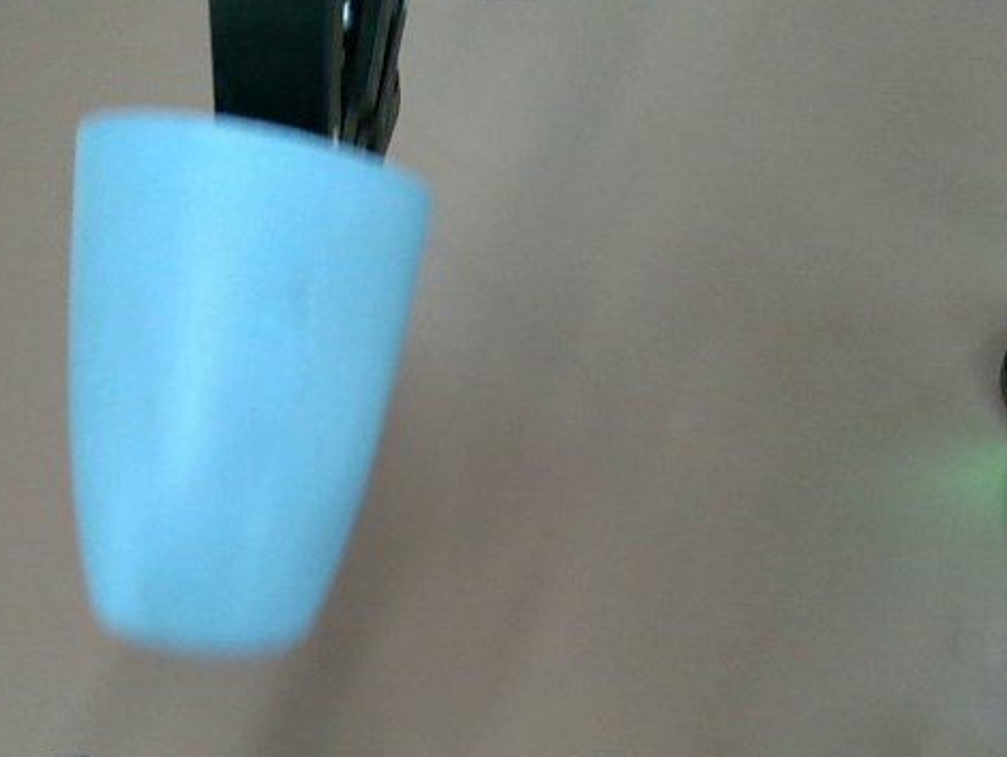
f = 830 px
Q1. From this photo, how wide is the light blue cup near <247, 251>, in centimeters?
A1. 6.1 cm

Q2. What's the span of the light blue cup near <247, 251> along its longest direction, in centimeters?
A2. 9.6 cm

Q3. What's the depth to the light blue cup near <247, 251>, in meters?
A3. 0.141 m

